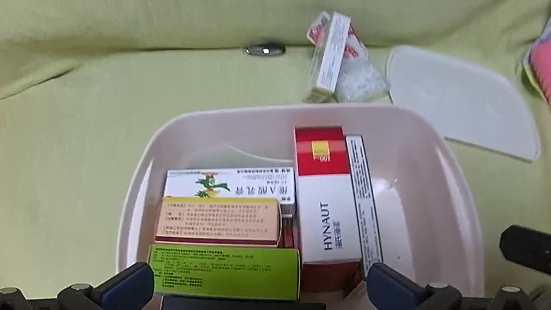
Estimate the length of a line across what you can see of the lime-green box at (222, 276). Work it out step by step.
Actual size: about 4.0 cm
Edge pixels: (222, 297), (224, 246)
Size in pixels = sqrt((224 - 222)^2 + (297 - 246)^2) = 51 px
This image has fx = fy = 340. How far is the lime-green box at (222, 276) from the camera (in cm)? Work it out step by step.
Depth = focal length * actual size / size in pixels = 340 * 4.0 / 51 = 26.7 cm
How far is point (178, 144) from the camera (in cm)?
33.1
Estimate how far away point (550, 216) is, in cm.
35.7
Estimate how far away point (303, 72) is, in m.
0.532
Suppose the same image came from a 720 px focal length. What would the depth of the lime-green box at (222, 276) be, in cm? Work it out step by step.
Depth = focal length * actual size / size in pixels = 720 * 4.0 / 51 = 56.5 cm
